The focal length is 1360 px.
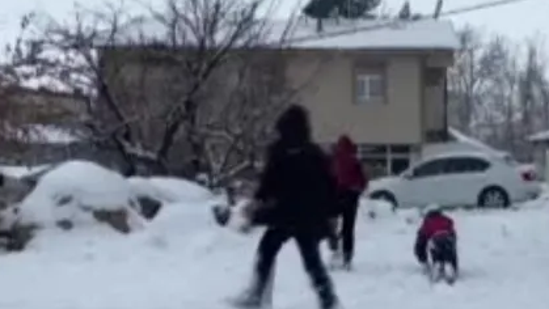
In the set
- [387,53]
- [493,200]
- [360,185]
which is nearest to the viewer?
[360,185]

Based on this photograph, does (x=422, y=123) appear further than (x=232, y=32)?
Yes

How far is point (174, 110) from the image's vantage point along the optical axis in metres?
26.5

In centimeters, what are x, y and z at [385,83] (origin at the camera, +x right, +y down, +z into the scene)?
(374, -240, 4545)

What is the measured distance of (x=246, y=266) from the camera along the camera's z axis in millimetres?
13676

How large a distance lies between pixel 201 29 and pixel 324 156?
68.1ft

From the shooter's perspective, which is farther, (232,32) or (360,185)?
(232,32)

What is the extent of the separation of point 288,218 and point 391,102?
36346 mm

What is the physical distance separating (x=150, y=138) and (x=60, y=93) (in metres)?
2.92

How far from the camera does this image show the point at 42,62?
97.9 ft

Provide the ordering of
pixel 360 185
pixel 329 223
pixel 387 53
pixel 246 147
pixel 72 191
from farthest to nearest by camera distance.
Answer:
pixel 387 53, pixel 246 147, pixel 72 191, pixel 360 185, pixel 329 223

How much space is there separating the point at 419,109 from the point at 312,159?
36.3 m

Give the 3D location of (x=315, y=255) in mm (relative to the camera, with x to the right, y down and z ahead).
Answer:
(278, 695, 9265)

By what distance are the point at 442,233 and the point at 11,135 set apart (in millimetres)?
18227

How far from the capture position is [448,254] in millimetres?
12718

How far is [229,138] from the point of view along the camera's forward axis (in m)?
27.2

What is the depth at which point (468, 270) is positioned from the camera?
13919 mm

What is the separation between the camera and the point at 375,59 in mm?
45300

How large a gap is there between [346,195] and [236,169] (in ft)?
42.0

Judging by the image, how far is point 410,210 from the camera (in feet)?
97.1

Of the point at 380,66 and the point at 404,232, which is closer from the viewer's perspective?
the point at 404,232

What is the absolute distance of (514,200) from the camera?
32824 mm

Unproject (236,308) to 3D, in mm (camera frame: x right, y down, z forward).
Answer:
(-264, 1068, 9403)
